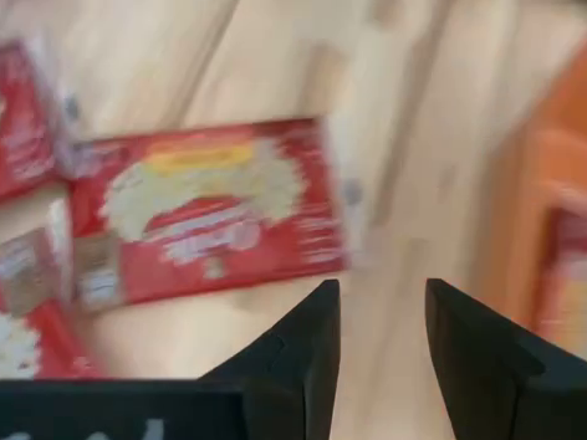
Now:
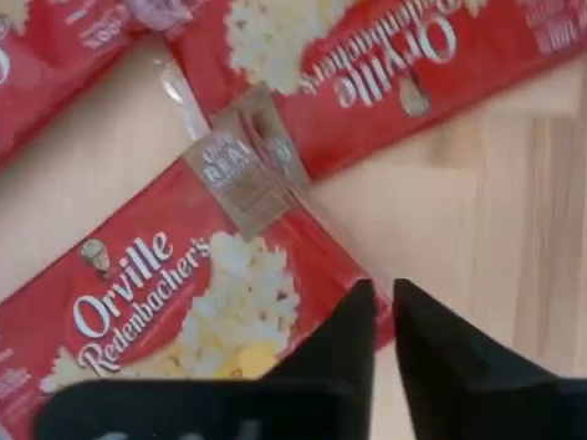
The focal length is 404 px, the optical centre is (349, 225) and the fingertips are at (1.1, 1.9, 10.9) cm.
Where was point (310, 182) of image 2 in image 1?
[122, 303]
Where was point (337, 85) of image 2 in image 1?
[165, 245]
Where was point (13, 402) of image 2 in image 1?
out of view
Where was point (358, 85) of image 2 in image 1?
[179, 249]
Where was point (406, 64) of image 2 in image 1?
[217, 244]
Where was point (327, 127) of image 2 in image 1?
[148, 270]
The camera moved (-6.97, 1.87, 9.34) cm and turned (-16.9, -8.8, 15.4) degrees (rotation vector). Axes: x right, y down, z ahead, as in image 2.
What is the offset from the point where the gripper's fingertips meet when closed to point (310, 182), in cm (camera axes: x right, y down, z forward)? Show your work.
In image 1: (122, 303)
Lens distortion: small
With the camera's turn undone = (122, 303) rotated by (16.9, 8.8, -15.4) degrees = (213, 227)
Shift in x = 213 - 310 = -97 px
Pixels from centre = 213 - 349 = -136 px
Depth = (focal length * move right - pixels from centre * move ahead) / shift = (404 * (-6.97) - (-136) * 9.34) / (-97) = (-2815.88 - (-1270.24)) / (-97) = -1545.64 / (-97) = 15.9 cm
Right of the camera = (x - centre x) * depth / focal length = (310 - 349) * 15.9 / 404 = -1.5 cm
Down from the camera = (y - centre y) * depth / focal length = (182 - 225) * 15.9 / 404 = -1.7 cm
From the fingertips = (right, down, depth) - fingertips = (-1.5, -1.7, 15.9) - (1.1, 1.9, 10.9) = (-2.6, -3.6, 5.0) cm
Is that point where the fingertips would close? no
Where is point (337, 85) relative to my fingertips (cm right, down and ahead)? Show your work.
In image 1: (165, 245)
Lens distortion: small
With the camera's turn undone = (165, 245) rotated by (16.9, 8.8, -15.4) degrees = (229, 166)
Shift in x = 229 - 337 = -108 px
Pixels from centre = 229 - 349 = -120 px
Depth = (focal length * move right - pixels from centre * move ahead) / shift = (404 * (-6.97) - (-120) * 9.34) / (-108) = (-2815.88 - (-1120.8)) / (-108) = -1695.08 / (-108) = 15.7 cm
Right of the camera = (x - centre x) * depth / focal length = (337 - 349) * 15.7 / 404 = -0.5 cm
Down from the camera = (y - centre y) * depth / focal length = (85 - 225) * 15.7 / 404 = -5.4 cm
From the fingertips = (right, down, depth) - fingertips = (-0.5, -5.4, 15.7) - (1.1, 1.9, 10.9) = (-1.6, -7.3, 4.8) cm
Is that point where the fingertips would close? no
